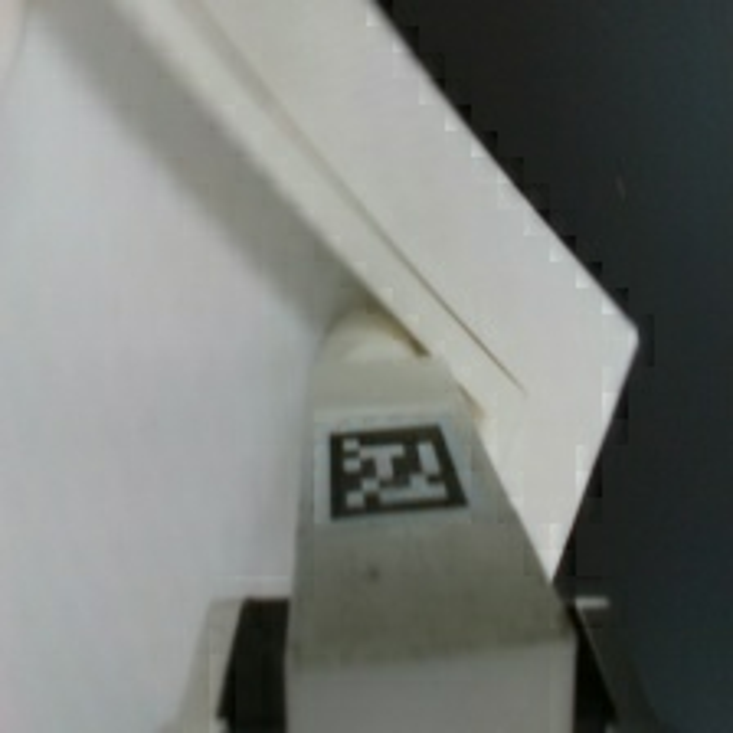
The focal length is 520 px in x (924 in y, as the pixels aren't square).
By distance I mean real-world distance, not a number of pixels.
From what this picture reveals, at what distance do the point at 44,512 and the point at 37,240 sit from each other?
4.0 cm

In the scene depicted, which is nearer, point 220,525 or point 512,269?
point 512,269

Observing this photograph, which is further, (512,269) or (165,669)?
(165,669)

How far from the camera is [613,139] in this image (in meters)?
0.14

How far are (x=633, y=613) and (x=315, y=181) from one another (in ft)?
0.41

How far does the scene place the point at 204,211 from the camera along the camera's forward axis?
0.13 meters

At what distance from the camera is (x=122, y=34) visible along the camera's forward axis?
12.5 centimetres

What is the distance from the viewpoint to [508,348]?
0.387ft

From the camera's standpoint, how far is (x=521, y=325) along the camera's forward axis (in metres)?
0.12

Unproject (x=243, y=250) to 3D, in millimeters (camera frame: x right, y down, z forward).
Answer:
(-33, -16, 134)

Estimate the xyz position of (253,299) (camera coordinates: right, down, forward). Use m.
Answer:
(-0.031, -0.009, 0.136)

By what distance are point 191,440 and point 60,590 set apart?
43mm

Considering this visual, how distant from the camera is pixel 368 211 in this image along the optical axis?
4.35 inches

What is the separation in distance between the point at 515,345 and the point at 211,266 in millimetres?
77

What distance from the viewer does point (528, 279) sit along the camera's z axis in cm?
11.6

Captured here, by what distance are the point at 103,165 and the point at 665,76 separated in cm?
14.9

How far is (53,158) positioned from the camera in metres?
0.13

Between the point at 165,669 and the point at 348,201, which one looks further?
the point at 165,669

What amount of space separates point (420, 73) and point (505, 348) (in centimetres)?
3.9

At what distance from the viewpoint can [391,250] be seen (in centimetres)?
11.2

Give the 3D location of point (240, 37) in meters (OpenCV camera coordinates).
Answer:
(-0.026, -0.036, 0.103)
